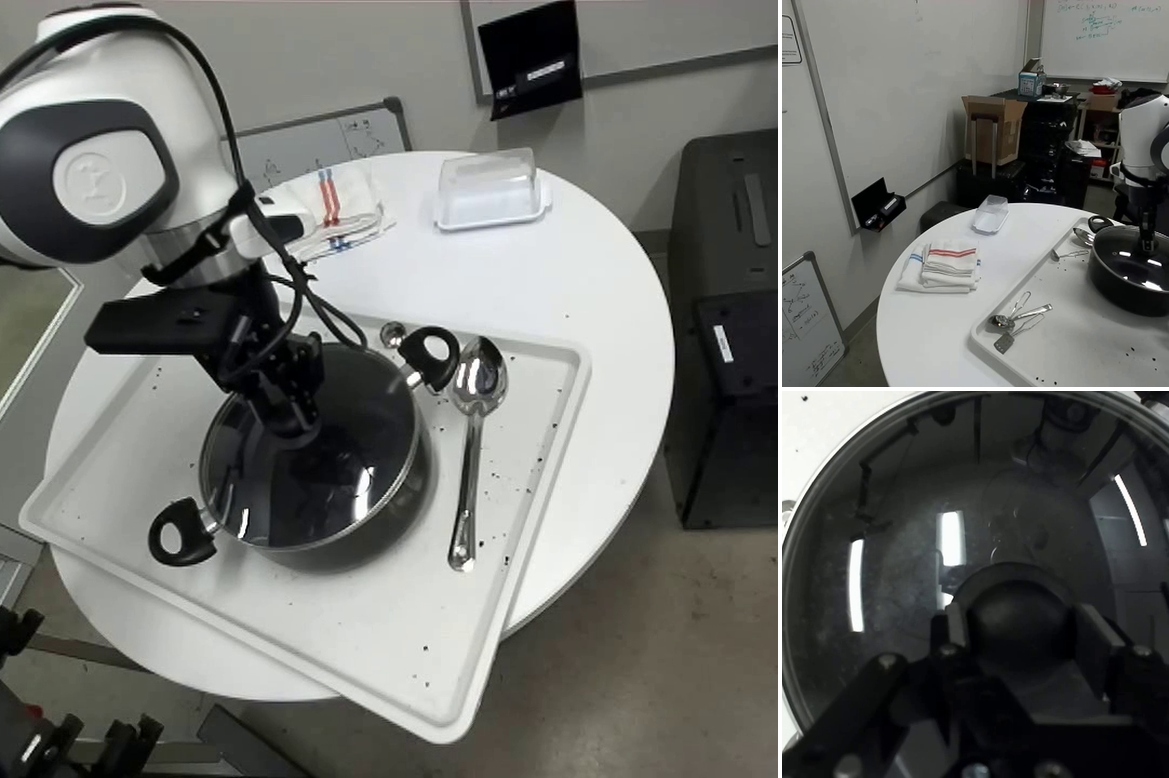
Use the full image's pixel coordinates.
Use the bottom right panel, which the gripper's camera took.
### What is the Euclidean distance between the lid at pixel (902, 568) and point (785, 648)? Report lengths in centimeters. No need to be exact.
8

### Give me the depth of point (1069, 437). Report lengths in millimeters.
208

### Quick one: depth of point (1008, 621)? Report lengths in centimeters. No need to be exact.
16

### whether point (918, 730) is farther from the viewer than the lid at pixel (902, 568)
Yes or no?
no

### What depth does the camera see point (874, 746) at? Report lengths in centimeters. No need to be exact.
9

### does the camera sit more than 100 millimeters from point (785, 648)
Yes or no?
yes

